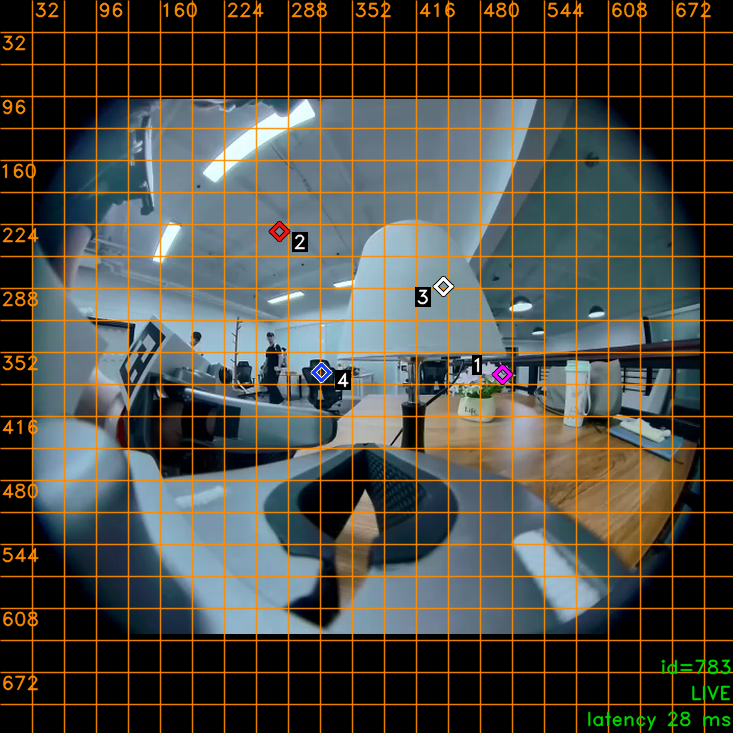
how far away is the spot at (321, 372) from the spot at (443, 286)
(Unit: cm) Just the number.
221.2
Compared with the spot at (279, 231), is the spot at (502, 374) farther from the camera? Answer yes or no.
No.
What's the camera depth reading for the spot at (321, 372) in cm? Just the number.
220.5
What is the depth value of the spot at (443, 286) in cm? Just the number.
11.7
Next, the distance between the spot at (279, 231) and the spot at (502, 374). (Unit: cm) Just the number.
389.8
